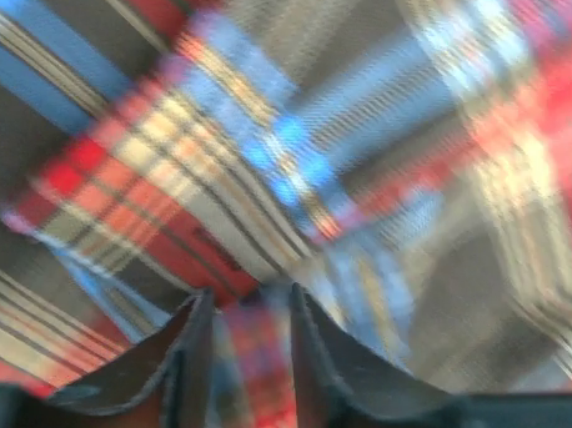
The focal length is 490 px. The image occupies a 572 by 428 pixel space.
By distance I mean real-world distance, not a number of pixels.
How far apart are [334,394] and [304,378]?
0.092ft

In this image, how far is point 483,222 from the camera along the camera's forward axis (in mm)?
150

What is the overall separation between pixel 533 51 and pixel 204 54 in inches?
3.56

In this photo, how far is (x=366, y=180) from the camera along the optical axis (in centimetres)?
14.0

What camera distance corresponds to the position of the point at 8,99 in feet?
0.397

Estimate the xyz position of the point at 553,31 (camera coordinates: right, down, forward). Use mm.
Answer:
(73, -50, 140)

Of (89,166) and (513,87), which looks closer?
(89,166)

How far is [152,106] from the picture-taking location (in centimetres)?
11.8

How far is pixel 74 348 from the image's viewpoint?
14.7 centimetres

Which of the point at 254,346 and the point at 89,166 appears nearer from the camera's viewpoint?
the point at 89,166

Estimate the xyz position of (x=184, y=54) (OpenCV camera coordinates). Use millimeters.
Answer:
(-25, -39, 120)

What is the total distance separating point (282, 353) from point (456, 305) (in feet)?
0.188

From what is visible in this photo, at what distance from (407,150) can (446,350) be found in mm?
70

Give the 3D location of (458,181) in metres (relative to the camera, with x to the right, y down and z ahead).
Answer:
(0.050, -0.009, 0.145)

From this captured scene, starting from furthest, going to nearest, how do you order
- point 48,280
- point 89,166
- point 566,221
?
point 566,221, point 48,280, point 89,166

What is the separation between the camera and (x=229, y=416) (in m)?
0.153

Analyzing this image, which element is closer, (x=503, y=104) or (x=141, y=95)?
(x=141, y=95)

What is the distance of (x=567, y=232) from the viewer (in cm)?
16.1

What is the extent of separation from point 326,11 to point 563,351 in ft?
0.495

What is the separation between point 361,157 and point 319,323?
5.2 cm

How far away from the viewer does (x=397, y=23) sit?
139mm

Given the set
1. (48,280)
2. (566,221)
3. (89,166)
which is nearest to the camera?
(89,166)

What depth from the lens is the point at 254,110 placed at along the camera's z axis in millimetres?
129
